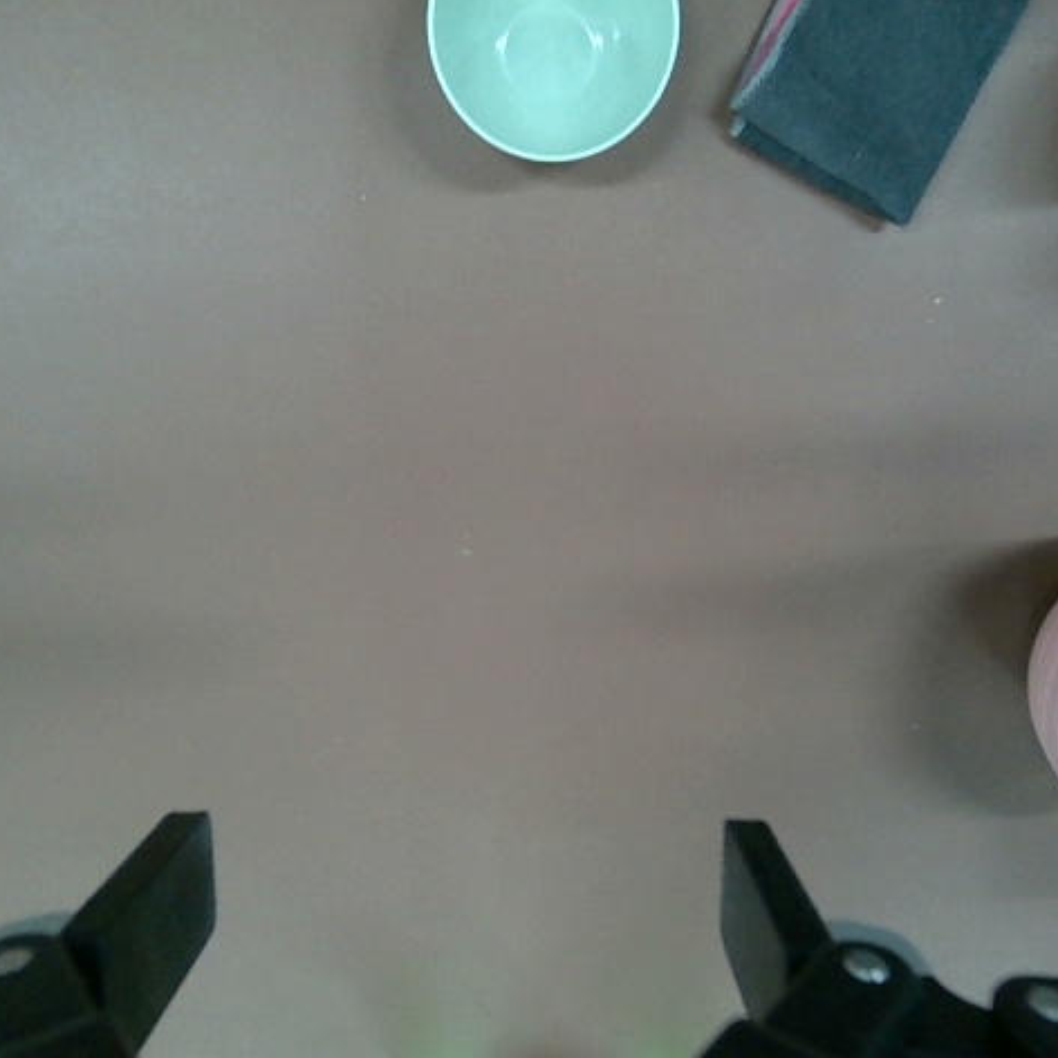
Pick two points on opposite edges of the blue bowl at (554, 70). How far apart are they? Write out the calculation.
Actual size ≈ 11.7 cm
Edges: (435, 71), (669, 71)
Size in the image = 669 - 435 = 234 px
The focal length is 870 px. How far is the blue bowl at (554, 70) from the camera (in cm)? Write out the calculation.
Depth = focal length · actual size / size in the image = 870 · 11.7 / 234 = 43.5 cm
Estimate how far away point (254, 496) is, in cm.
52.2
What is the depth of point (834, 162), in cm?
46.3
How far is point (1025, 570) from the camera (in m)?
0.552
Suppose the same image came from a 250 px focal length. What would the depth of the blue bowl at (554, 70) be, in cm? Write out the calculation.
Depth = focal length · actual size / size in the image = 250 · 11.7 / 234 = 12.5 cm
